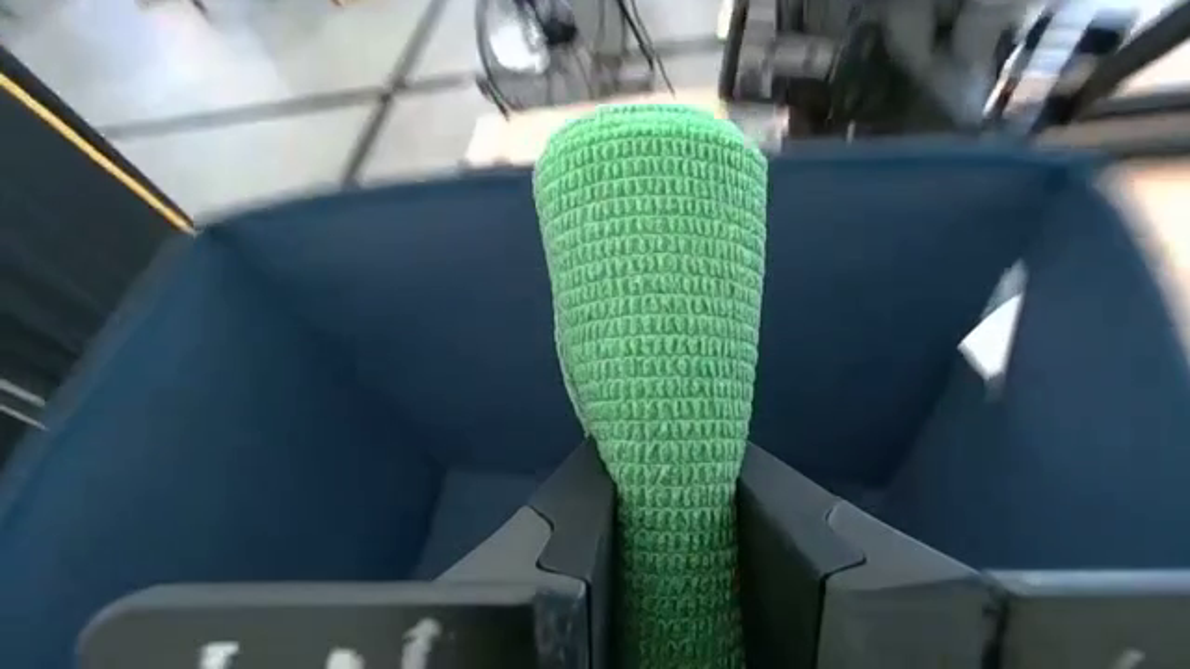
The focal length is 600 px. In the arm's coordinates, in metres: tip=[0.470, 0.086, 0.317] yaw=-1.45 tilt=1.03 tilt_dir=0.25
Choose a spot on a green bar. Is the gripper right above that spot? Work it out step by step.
Green bar: pixel (655, 318)
Where the gripper would land: (655, 445)
Offset right in the picture ≈ 0.006 m
Offset up in the picture ≈ -0.001 m
Picture right, in the arm's axes = (cos(yaw), sin(yaw)) = (cos(-1.45), sin(-1.45)) = (0.121, -0.993)
Picture up, in the arm's axes = (-sin(yaw), cos(yaw)) = (0.993, 0.121)
Move = offset right * picture right + offset up * picture up = 0.006 * (0.121, -0.993) + (-0.001) * (0.993, 0.121) = (0.000, -0.006) m
Goal = tip + move = (0.470, 0.086) + (0.000, -0.006) = (0.470, 0.080) m
Length of the move = sqrt(0.000^2 + (-0.006)^2) = 0.006 m
Lined up (within 0.02 m)? 0.006 < 0.02, so yes
